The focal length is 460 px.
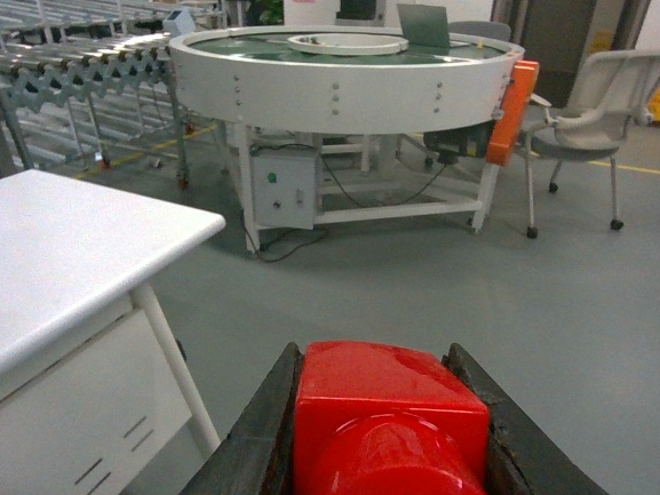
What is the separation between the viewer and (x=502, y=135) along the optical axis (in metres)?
1.94

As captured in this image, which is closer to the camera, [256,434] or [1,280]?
[256,434]

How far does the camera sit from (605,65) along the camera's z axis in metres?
1.92

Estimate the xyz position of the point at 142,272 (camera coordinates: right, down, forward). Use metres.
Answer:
(-0.252, 0.034, 0.616)

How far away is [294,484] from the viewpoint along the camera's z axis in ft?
0.24

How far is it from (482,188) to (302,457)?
2.31 meters

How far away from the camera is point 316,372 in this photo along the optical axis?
3.31 inches

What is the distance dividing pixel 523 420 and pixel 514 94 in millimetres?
2100

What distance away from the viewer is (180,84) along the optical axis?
1967mm

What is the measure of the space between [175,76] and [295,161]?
70.3cm

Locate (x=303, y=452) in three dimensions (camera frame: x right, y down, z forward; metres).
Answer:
(-0.004, 0.033, 0.072)

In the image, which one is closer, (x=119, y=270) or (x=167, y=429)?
(x=119, y=270)

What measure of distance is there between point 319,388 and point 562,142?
239.4cm

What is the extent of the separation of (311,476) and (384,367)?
23 mm

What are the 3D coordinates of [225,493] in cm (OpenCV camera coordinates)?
(-1.4, 3.3, 6.1)

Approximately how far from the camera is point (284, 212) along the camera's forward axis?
1944 mm

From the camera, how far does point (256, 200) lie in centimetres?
192.7

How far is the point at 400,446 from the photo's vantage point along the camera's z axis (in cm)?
6.5

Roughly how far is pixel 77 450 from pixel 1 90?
1.61 metres

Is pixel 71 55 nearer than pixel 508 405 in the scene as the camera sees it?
No

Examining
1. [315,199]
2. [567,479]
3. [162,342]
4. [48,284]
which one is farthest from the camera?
[315,199]

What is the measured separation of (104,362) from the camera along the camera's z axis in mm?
730

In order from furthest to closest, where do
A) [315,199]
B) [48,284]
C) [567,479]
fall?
1. [315,199]
2. [48,284]
3. [567,479]
